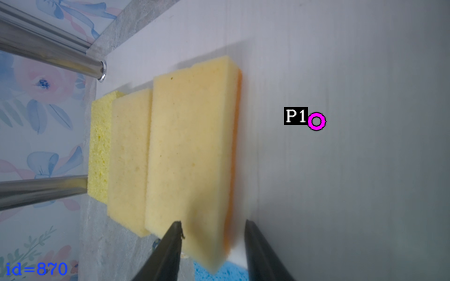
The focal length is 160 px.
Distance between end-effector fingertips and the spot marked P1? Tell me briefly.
From the end effector fingertips to the spot marked P1 it is 81 mm.
